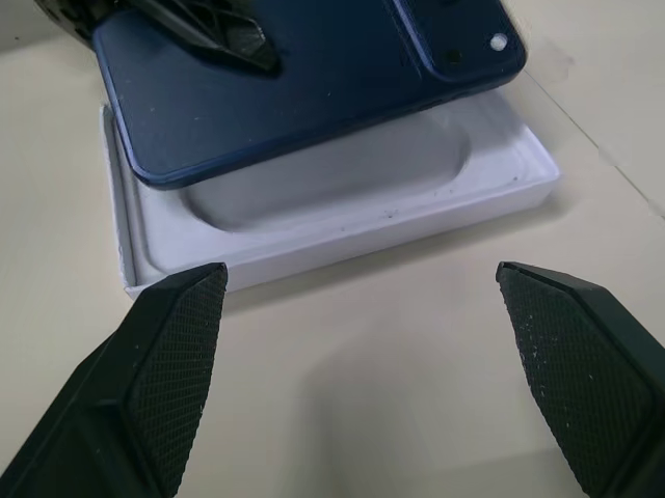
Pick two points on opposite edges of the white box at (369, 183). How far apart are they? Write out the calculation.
Real size ≈ 18.3 cm
Edge pixels: (114, 202), (558, 170)
Size in pixels = √((558 − 114)² + (202 − 170)²) = 445 px
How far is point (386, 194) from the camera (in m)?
0.182
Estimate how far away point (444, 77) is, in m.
0.154
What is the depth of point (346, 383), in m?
0.144
